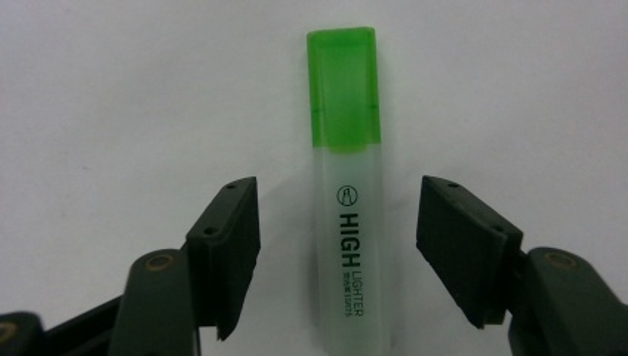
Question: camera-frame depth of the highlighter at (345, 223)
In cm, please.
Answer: 11.7cm

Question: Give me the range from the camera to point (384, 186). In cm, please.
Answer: 13.1cm

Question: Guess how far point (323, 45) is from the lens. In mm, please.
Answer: 116mm

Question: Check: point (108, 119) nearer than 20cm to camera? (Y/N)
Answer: Y

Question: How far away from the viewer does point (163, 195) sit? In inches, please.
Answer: 5.2in

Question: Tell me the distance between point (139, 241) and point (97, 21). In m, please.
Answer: 0.090m

